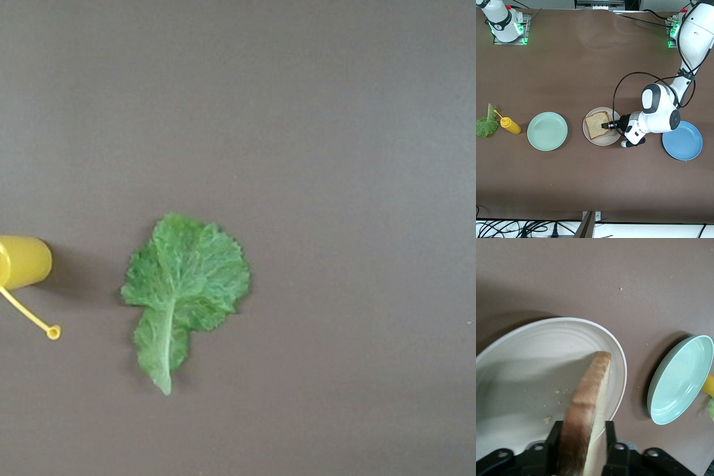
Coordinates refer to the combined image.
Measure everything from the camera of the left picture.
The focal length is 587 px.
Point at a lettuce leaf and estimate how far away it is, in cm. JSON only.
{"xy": [185, 290], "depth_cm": 57.6}
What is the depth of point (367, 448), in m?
0.610
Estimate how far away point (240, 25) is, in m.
0.555
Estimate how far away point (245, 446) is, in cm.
61.5
